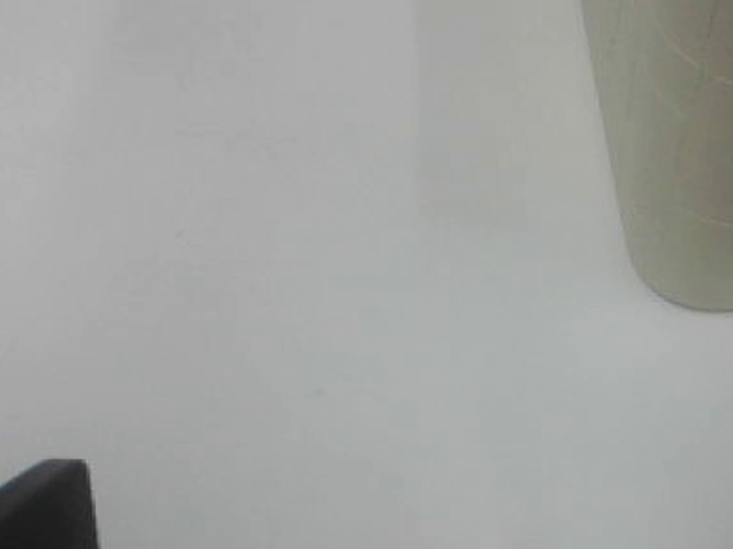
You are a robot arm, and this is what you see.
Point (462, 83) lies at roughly 0.465 m from the camera.
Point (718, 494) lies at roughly 0.344 m from the camera.
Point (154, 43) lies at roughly 0.490 m from the camera.
